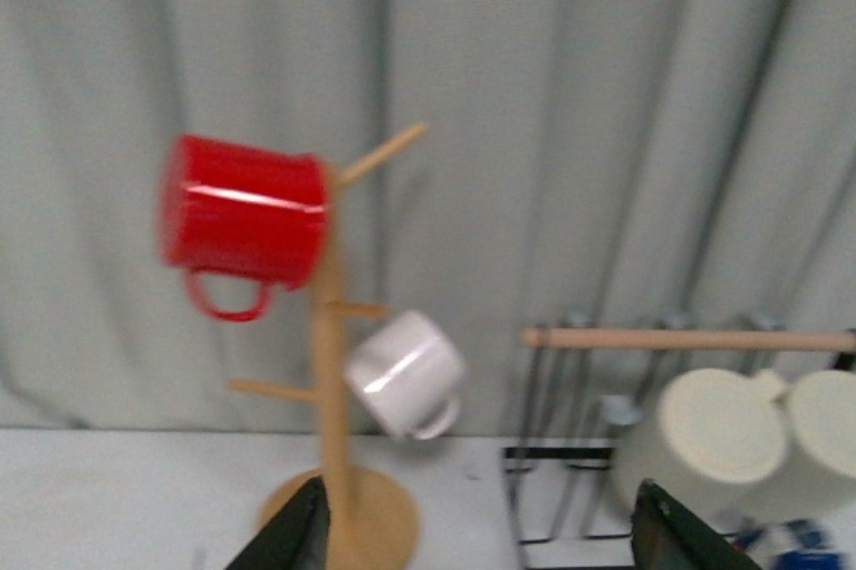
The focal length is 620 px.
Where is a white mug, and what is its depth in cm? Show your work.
Location: (404, 370)
Endpoints: (372, 412), (454, 346)
Size in the image = √((454 − 372)² + (412 − 346)²) = 105 px
Physical size ≈ 6.9 cm
Distance = focal length × physical size / size in the image = 620 × 6.9 / 105 = 40.7 cm
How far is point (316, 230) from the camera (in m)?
0.30
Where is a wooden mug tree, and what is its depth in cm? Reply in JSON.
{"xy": [373, 513], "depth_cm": 48.6}
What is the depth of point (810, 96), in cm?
37.6
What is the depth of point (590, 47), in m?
0.37
